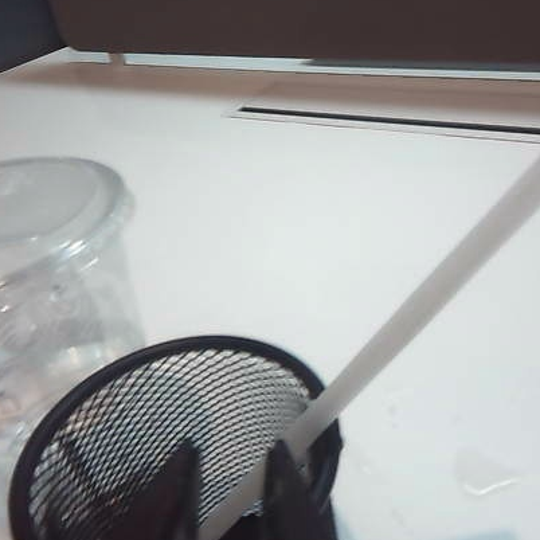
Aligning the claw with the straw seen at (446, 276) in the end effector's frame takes 9.9 centimeters to the right and 14.1 centimeters down.
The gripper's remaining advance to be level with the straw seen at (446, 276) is 24.4 centimeters.
